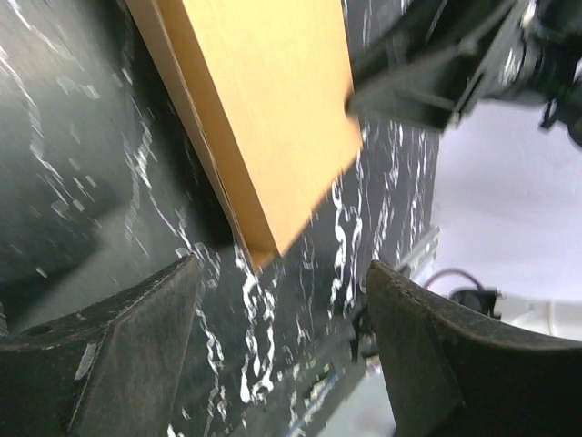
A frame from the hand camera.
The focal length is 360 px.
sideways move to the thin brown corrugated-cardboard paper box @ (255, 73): 0.5 inches to the left
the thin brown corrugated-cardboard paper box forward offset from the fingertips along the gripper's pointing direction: 3.3 inches
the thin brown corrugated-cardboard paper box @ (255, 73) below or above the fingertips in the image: above
